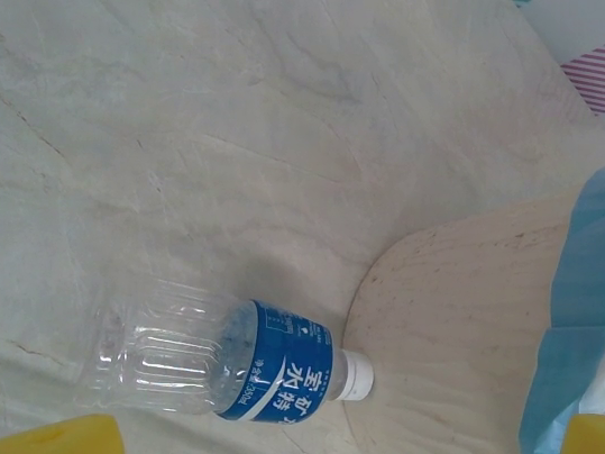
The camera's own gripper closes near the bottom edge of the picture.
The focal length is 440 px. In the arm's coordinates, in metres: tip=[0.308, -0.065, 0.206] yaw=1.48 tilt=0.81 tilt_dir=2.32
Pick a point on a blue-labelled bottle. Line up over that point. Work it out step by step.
Blue-labelled bottle: at (179, 347)
Where the gripper would land: (147, 367)
Error right in the picture ≈ 0.017 m
Error up in the picture ≈ 0.010 m
Picture right, in the arm's axes = (cos(yaw), sin(yaw)) = (cos(1.48), sin(1.48)) = (0.091, 0.996)
Picture up, in the arm's axes = (-sin(yaw), cos(yaw)) = (-0.996, 0.091)
Move = error right × picture right + error up × picture up = 0.017 × (0.091, 0.996) + 0.010 × (-0.996, 0.091) = (-0.008, 0.018) m
Goal = tip + move = (0.308, -0.065) + (-0.008, 0.018) = (0.300, -0.047) m
Distance to move = √((-0.008)² + 0.018²) = 0.01970 m
Lined up already (within 0.02 m)? 0.01970 < 0.02, so yes
